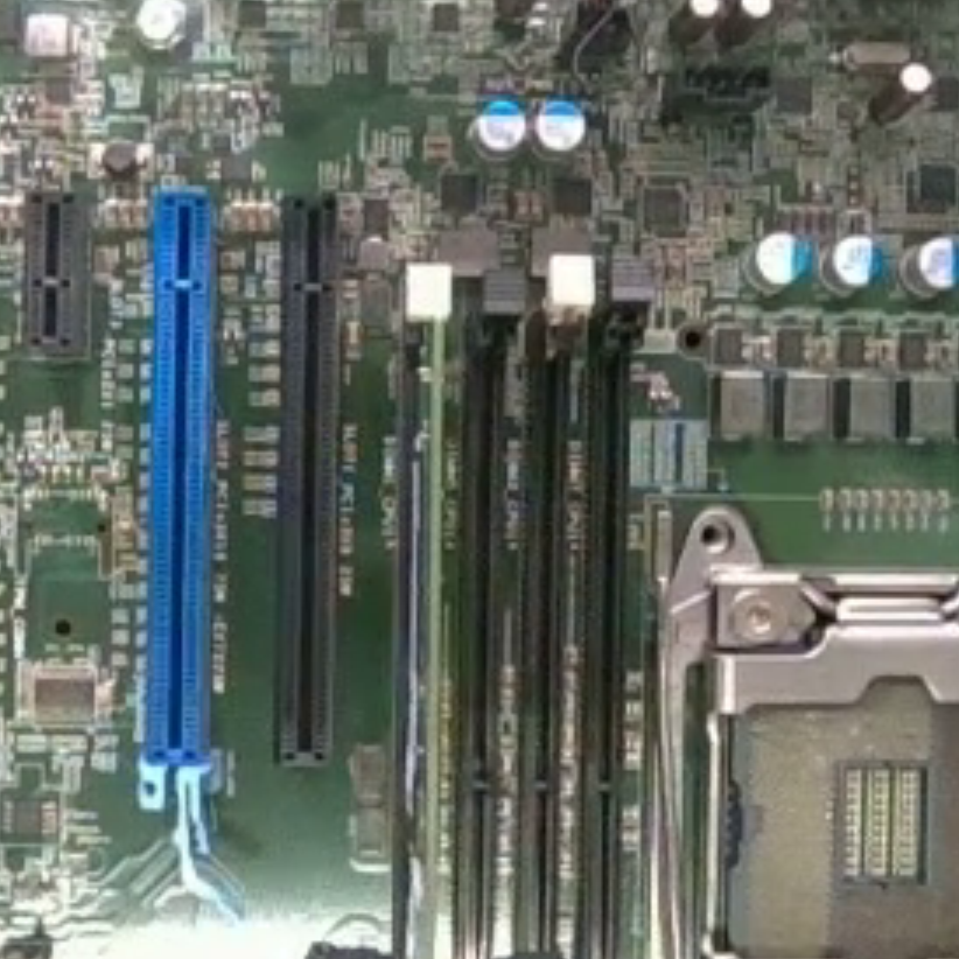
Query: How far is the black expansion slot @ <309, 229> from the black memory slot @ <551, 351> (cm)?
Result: 4cm or so.
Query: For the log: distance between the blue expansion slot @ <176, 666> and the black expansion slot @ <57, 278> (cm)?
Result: About 6cm apart.
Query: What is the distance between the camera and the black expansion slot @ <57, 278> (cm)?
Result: Its depth is about 22cm.
